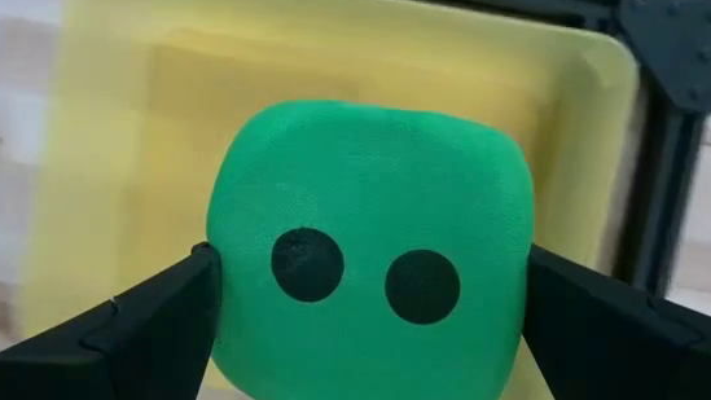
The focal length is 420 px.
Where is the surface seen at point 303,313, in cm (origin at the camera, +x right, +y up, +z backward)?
(-1.2, -2.7, -10.1)

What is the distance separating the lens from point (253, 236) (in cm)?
10.0

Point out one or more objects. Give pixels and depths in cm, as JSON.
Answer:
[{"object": "bright green die", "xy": [369, 266], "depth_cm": 9.9}]

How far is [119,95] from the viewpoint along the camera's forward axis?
24.8 cm

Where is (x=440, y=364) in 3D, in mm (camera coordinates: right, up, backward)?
(20, -38, -98)

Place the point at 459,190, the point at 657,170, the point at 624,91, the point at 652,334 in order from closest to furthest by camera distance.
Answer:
1. the point at 652,334
2. the point at 459,190
3. the point at 624,91
4. the point at 657,170

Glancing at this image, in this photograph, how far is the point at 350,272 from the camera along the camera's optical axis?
3.90 inches

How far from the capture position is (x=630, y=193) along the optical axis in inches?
9.77

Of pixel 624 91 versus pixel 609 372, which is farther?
pixel 624 91

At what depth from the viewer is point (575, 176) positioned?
22.2cm

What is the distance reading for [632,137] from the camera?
0.247 m

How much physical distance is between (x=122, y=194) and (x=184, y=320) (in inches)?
8.02

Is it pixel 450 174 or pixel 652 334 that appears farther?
pixel 450 174

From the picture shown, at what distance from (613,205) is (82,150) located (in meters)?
0.317

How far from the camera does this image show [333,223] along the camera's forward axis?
0.325 feet

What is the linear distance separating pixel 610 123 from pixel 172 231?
0.244 m

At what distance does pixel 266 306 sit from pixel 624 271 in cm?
22.5

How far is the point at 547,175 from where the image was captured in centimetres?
24.0
